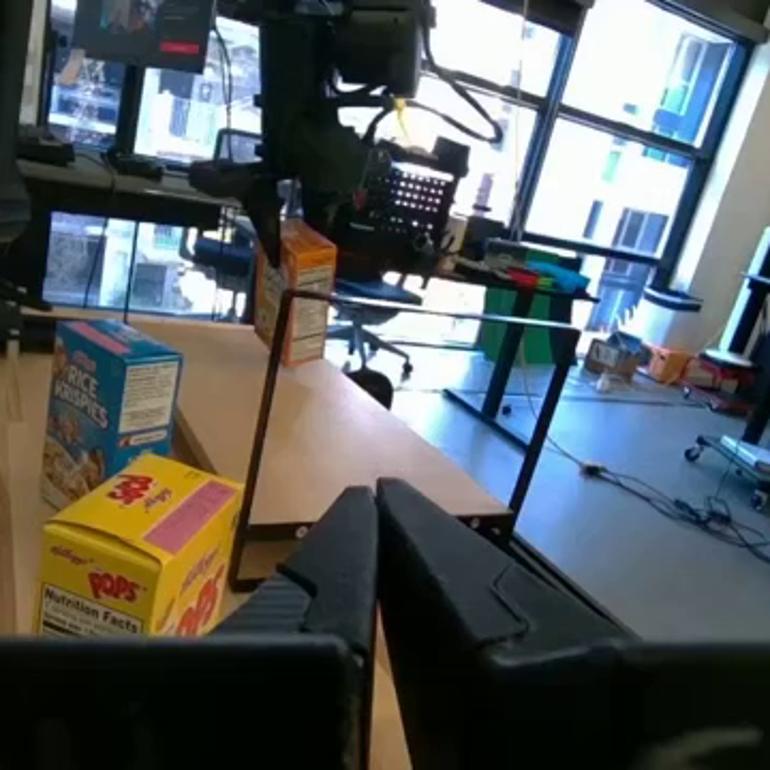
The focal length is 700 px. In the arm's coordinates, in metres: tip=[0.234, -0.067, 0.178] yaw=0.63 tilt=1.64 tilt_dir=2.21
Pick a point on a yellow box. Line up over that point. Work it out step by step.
Yellow box: at (137, 542)
Spot straight below the gripper: below the image
Offset right in the image ≈ -0.052 m
Offset up in the image ≈ 0.097 m
Image right, in the arm's axes = (cos(yaw), sin(yaw)) = (cos(0.63), sin(0.63)) = (0.808, 0.589)
Image up, in the arm's axes = (-sin(yaw), cos(yaw)) = (-0.589, 0.808)
Move = offset right · image right + offset up · image up = -0.052 · (0.808, 0.589) + 0.097 · (-0.589, 0.808) = (-0.099, 0.048) m
Target = tip + move = (0.234, -0.067) + (-0.099, 0.048) = (0.135, -0.019) m
Length of the move = √((-0.099)² + 0.048²) = 0.110 m
Already lined up (within 0.02 m)? 0.110 ≥ 0.02, so no
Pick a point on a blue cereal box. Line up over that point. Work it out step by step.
Blue cereal box: at (114, 383)
Spot straight below the gripper: below the image
Offset right in the image ≈ -0.107 m
Offset up in the image ≈ 0.278 m
Image right, in the arm's axes = (cos(yaw), sin(yaw)) = (cos(0.63), sin(0.63)) = (0.808, 0.589)
Image up, in the arm's axes = (-sin(yaw), cos(yaw)) = (-0.589, 0.808)
Move = offset right · image right + offset up · image up = -0.107 · (0.808, 0.589) + 0.278 · (-0.589, 0.808) = (-0.250, 0.162) m
Target = tip + move = (0.234, -0.067) + (-0.250, 0.162) = (-0.016, 0.095) m
Length of the move = √((-0.250)² + 0.162²) = 0.298 m
Already lined up (within 0.02 m)? 0.298 ≥ 0.02, so no
